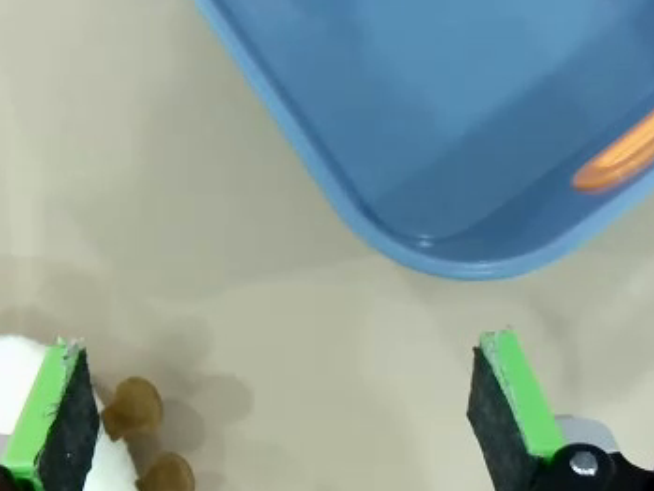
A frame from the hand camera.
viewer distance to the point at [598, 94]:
238 millimetres
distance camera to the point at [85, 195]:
250 millimetres
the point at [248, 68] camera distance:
150 millimetres
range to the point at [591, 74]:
238 millimetres
